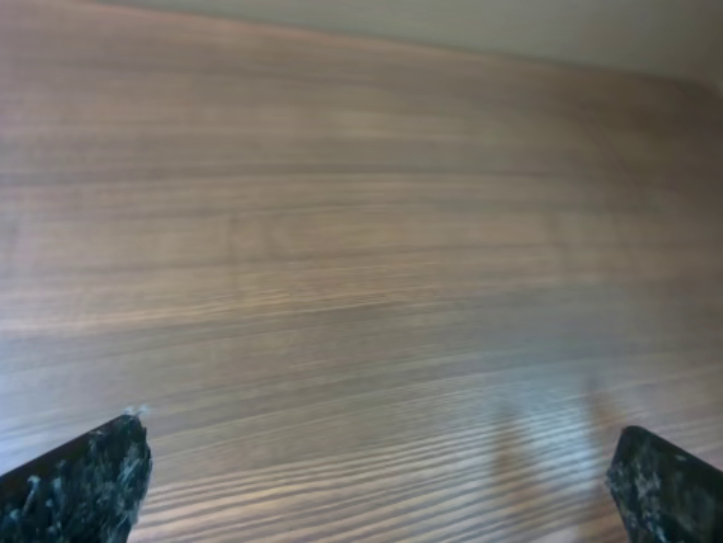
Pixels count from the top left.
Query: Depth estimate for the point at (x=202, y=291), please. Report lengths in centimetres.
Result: roughly 41.3 centimetres
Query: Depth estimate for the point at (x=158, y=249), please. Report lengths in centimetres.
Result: roughly 41.9 centimetres
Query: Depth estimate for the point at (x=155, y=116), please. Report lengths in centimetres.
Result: roughly 48.3 centimetres
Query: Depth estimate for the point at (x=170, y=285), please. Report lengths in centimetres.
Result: roughly 40.7 centimetres
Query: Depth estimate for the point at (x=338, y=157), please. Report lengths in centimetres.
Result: roughly 52.8 centimetres
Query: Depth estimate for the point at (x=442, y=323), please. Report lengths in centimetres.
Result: roughly 46.5 centimetres
